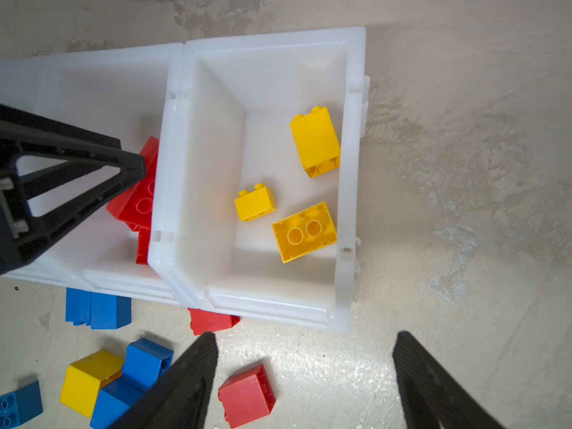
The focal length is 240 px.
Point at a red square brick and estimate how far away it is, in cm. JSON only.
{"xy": [246, 395], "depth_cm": 20.5}
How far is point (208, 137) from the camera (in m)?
0.181
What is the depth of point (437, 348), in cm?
18.9
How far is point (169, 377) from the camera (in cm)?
7.0
